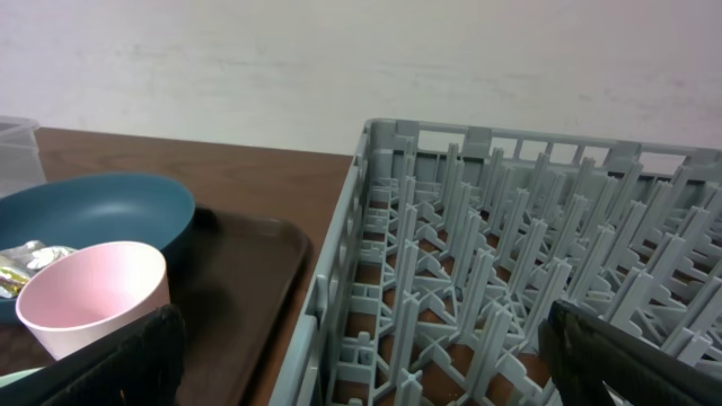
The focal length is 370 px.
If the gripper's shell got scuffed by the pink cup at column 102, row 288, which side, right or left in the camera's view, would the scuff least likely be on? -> right
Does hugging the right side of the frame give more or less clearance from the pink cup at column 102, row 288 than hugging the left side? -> more
